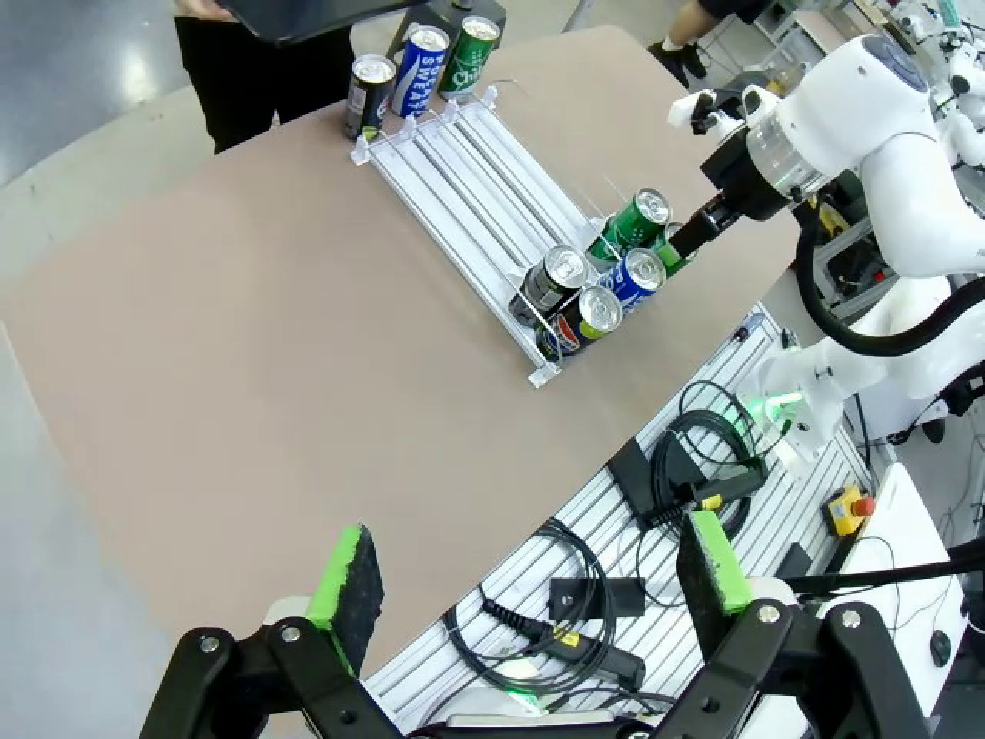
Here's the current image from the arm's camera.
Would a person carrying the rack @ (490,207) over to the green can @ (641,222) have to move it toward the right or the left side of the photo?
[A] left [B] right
[B] right
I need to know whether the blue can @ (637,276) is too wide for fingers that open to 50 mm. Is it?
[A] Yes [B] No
[A] Yes
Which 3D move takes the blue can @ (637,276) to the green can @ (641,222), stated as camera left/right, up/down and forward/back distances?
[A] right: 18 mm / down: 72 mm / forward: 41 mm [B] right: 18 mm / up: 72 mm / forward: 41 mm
[B] right: 18 mm / up: 72 mm / forward: 41 mm
